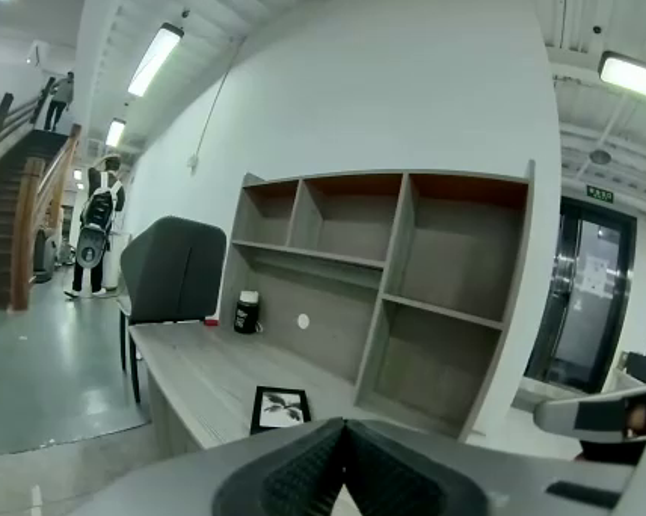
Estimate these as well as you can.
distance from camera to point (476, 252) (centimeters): 47.8
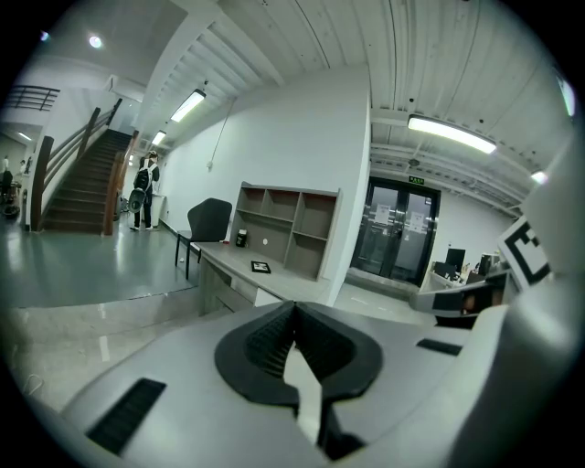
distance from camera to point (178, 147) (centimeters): 274.8
